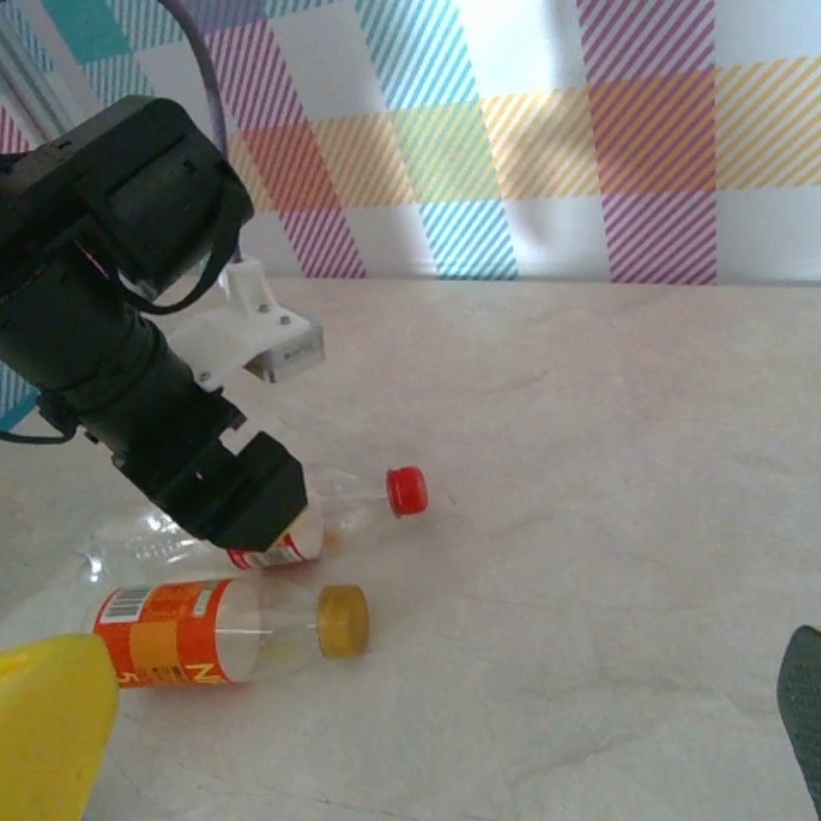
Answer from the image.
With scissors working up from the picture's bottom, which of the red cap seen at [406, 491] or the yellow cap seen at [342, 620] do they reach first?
the yellow cap
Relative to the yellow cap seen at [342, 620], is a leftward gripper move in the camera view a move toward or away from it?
toward
